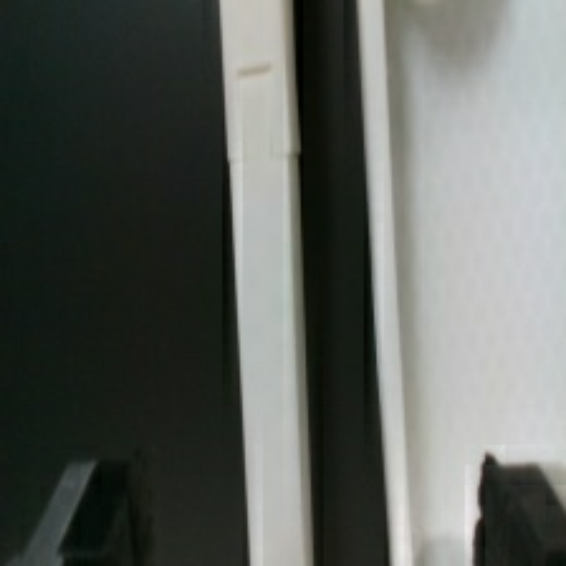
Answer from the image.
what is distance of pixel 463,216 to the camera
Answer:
14.9 cm
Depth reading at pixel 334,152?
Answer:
15.6 cm
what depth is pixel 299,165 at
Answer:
15.8 cm
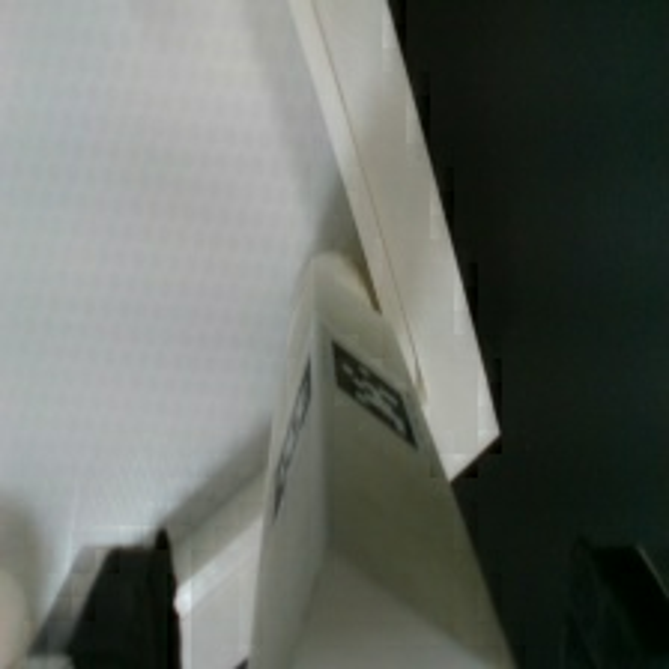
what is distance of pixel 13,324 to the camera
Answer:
18.4 cm
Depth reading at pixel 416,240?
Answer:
16.1 cm
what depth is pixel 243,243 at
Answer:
18.4 cm
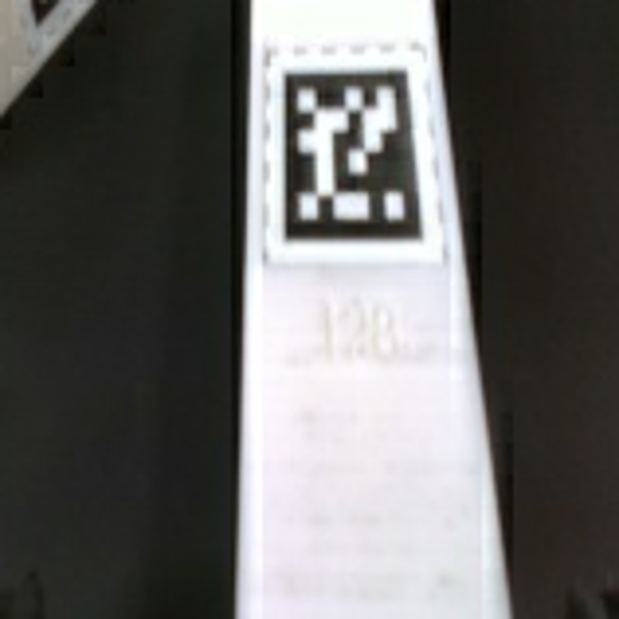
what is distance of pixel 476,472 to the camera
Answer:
7.5 cm
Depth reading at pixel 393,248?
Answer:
8.7 cm
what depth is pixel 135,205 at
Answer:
12.8 cm
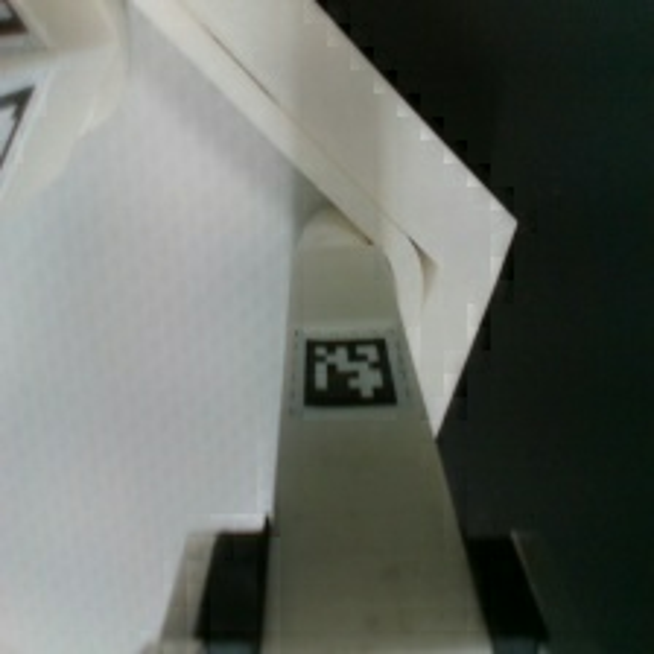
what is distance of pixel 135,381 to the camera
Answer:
19.0 cm
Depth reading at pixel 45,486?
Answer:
19.6 cm
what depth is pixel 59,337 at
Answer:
18.5 cm
